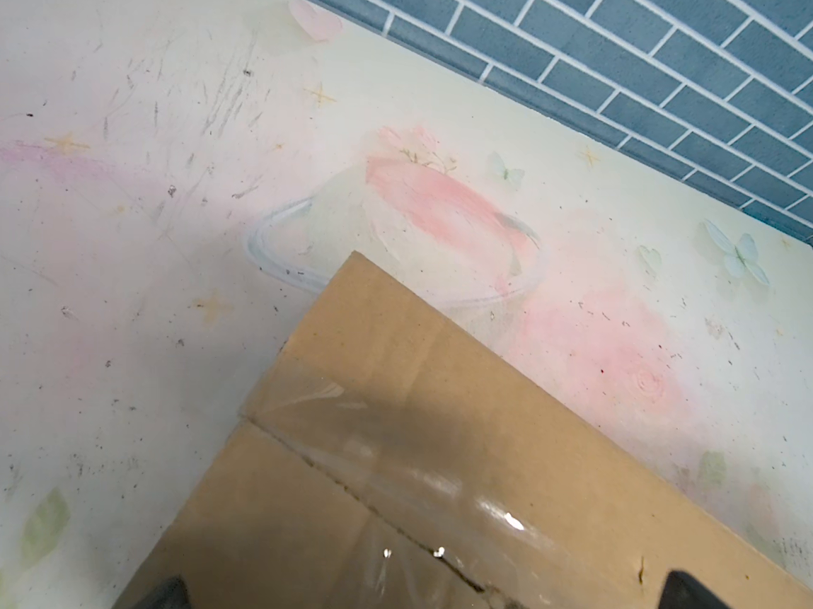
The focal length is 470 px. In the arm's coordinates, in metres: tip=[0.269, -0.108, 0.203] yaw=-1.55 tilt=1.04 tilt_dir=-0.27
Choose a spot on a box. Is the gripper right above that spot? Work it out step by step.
Box: at (380, 544)
Where the gripper would land: (340, 601)
Error right in the picture ≈ 0.011 m
Error up in the picture ≈ 0.014 m
Picture right, in the arm's axes = (cos(yaw), sin(yaw)) = (cos(-1.55), sin(-1.55)) = (0.021, -1.000)
Picture up, in the arm's axes = (-sin(yaw), cos(yaw)) = (1.000, 0.021)
Move = error right * picture right + error up * picture up = 0.011 * (0.021, -1.000) + 0.014 * (1.000, 0.021) = (0.014, -0.011) m
New position = tip + move = (0.269, -0.108) + (0.014, -0.011) = (0.283, -0.119) m
Length of the move = sqrt(0.014^2 + (-0.011)^2) = 0.018 m
Lined up (within 0.02 m)? 0.018 < 0.02, so yes
